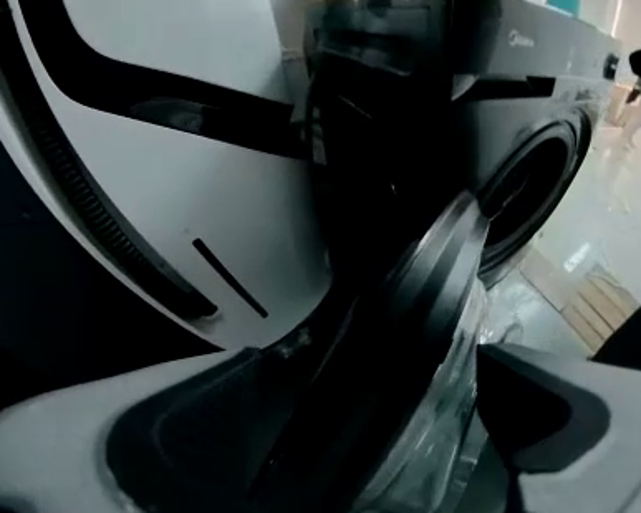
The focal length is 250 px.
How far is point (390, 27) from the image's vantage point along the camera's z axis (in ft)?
0.71

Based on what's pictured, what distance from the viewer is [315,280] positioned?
58.0 cm

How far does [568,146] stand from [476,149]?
351 millimetres

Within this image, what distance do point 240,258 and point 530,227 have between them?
29.35 inches

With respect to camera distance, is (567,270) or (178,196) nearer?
(178,196)

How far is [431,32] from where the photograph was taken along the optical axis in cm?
17.1

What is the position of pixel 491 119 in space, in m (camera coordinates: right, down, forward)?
(0.204, -0.167, 0.233)

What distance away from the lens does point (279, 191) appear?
382mm

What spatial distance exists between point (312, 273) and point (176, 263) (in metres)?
0.29

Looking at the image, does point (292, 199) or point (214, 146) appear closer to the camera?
point (214, 146)

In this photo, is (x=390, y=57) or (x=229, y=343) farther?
(x=229, y=343)

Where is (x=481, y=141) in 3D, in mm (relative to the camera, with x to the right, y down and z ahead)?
(201, -146, 255)

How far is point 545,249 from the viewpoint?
1.13m

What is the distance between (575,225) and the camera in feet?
3.78

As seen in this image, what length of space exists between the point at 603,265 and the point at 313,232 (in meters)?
1.77

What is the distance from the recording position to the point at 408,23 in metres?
0.19

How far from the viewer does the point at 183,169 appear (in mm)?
275

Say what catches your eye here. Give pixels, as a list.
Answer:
- door (424, 323)
